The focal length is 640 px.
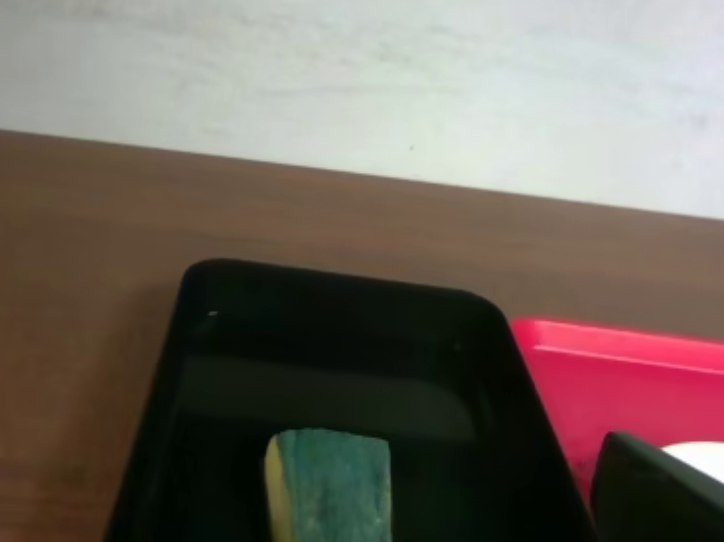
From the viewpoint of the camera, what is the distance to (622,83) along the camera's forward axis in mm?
613

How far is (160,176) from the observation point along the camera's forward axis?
1.805ft

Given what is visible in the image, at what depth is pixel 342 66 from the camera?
0.575 m

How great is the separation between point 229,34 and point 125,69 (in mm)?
101

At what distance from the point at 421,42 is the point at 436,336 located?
0.295 meters

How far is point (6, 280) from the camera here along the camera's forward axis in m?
0.384

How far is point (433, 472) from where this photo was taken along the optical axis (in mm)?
326

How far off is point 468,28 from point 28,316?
43.1cm

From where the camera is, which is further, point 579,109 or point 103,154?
point 579,109

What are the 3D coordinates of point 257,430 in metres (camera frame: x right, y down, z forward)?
(-0.054, 0.081, 0.323)

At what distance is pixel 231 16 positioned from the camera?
0.539 m

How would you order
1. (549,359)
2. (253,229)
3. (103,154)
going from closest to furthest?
(549,359) → (253,229) → (103,154)

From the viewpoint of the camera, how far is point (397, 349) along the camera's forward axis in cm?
40.0

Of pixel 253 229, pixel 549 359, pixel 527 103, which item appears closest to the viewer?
pixel 549 359

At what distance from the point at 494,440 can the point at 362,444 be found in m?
0.093

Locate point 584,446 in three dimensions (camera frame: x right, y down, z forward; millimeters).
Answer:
(119, 95, 368)

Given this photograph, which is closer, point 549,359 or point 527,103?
point 549,359

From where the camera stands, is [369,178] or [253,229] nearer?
[253,229]

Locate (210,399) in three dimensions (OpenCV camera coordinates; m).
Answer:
(-0.080, 0.067, 0.333)

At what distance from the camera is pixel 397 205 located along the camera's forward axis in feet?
1.937

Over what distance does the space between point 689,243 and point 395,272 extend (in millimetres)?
317

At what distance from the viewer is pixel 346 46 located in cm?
56.5

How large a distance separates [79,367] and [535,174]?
478 millimetres
